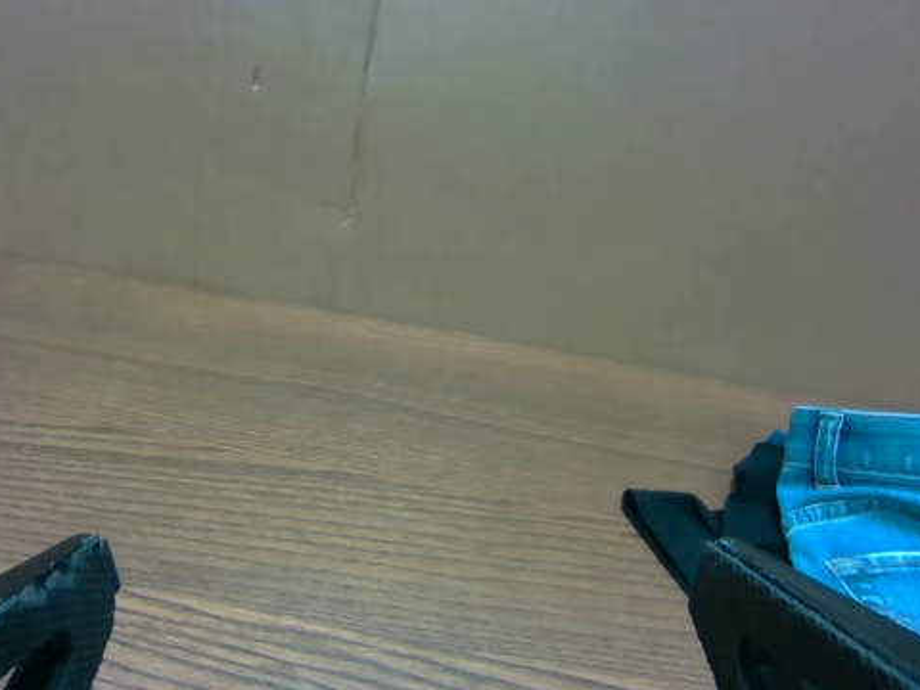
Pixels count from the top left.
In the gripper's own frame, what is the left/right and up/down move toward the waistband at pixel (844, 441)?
right by 27.0 centimetres, then down by 14.2 centimetres
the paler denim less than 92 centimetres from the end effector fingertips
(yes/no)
yes
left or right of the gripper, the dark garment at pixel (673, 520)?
right
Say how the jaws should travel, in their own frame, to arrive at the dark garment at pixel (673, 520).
right by 17.3 centimetres, then down by 19.9 centimetres, then forward by 24.5 centimetres
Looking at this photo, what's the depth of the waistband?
37.9 centimetres
